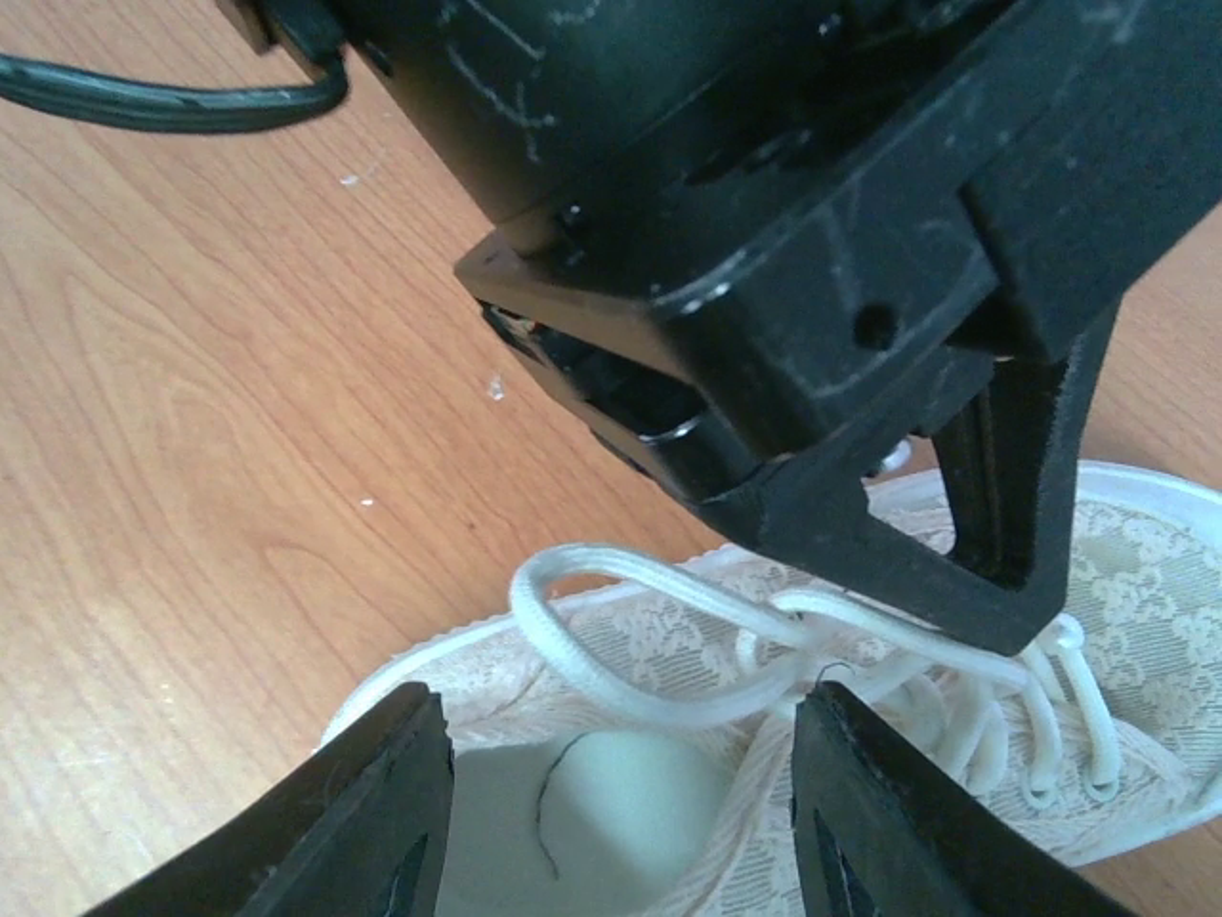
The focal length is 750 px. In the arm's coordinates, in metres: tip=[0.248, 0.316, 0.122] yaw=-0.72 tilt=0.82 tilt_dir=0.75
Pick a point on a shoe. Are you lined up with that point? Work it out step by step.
Shoe: pixel (562, 715)
Spot straight below the gripper: (587, 730)
Offset right in the picture: about -0.005 m
Offset up in the picture: about 0.003 m
Picture right, in the arm's axes = (cos(yaw), sin(yaw)) = (cos(-0.72), sin(-0.72)) = (0.752, -0.659)
Picture up, in the arm's axes = (-sin(yaw), cos(yaw)) = (0.659, 0.752)
Move = offset right * picture right + offset up * picture up = -0.005 * (0.752, -0.659) + 0.003 * (0.659, 0.752) = (-0.002, 0.006) m
Goal = tip + move = (0.248, 0.316) + (-0.002, 0.006) = (0.246, 0.322) m
Distance to move = sqrt((-0.002)^2 + 0.006^2) = 0.006 m
Lined up (within 0.02 m)? 0.006 < 0.02, so yes
